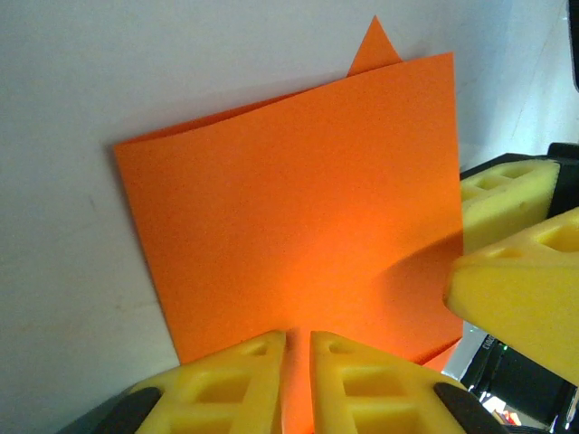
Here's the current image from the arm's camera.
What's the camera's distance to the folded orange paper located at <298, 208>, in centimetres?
Its depth is about 8.0 centimetres.

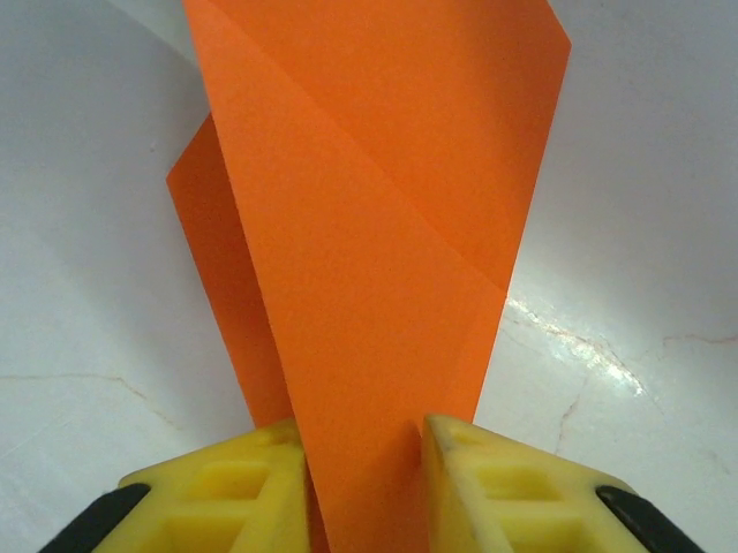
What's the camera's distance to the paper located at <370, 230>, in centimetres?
Its depth is about 9.6 centimetres.

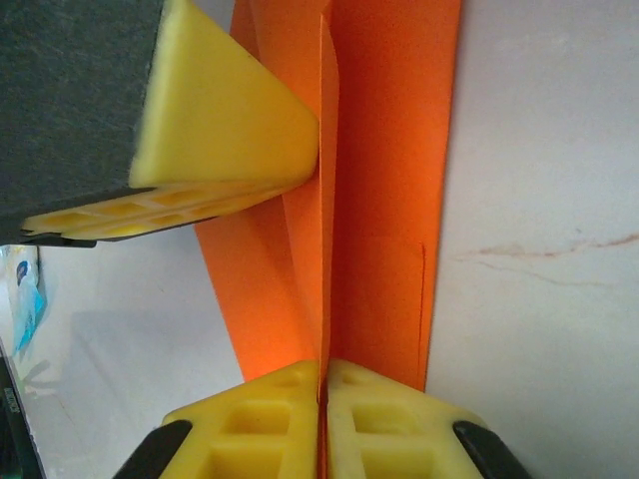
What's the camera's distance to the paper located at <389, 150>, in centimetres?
Its depth is about 9.3 centimetres.

